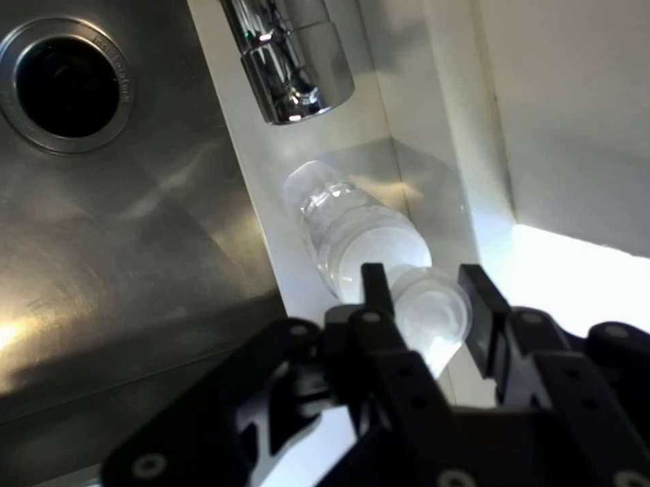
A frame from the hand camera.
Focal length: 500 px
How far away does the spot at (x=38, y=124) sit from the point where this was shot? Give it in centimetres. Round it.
45
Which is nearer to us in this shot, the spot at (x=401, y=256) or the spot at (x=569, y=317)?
spot at (x=401, y=256)
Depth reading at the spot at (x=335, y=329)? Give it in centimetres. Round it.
13
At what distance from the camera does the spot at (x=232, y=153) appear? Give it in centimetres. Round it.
48
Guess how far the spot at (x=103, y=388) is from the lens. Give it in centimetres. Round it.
49
